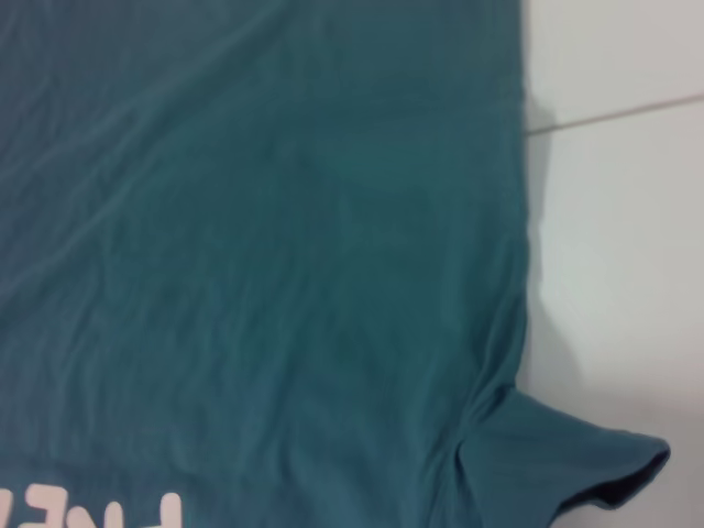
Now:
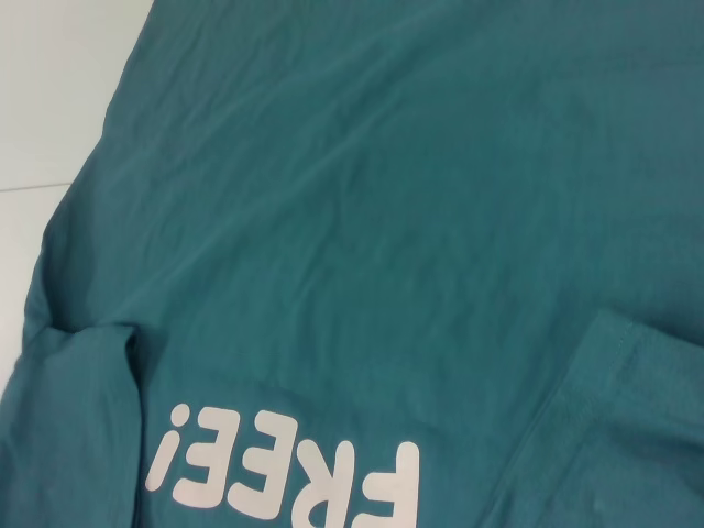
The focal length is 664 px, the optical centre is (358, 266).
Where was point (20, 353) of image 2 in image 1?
out of view
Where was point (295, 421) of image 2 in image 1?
[65, 491]
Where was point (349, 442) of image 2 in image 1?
[116, 503]
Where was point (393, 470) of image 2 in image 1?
[158, 522]
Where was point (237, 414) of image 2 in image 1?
[8, 492]
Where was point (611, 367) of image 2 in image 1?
[339, 394]
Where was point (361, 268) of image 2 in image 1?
[125, 330]
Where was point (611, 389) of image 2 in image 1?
[339, 414]
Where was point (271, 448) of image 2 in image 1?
[42, 520]
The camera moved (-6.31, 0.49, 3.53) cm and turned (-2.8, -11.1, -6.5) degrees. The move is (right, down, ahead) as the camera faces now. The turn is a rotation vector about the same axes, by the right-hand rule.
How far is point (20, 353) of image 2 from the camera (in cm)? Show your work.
In image 1: out of view, so can't triangulate
Depth by eye ≈ 49.4 cm
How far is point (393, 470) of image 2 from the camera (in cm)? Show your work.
In image 1: (158, 522)
Lens distortion: small
With the camera's turn undone = (158, 522) rotated by (2.8, 11.1, 6.5) degrees = (270, 460)
Parallax in x = 270 - 393 = -123 px
Pixels from centre = 270 - 358 = -88 px
Depth = (focal length · move right - pixels from centre · move ahead) / parallax = (664 · (-6.31) - (-88) · 3.53) / (-123) = (-4189.84 - (-310.64)) / (-123) = -3879.2 / (-123) = 31.5 cm
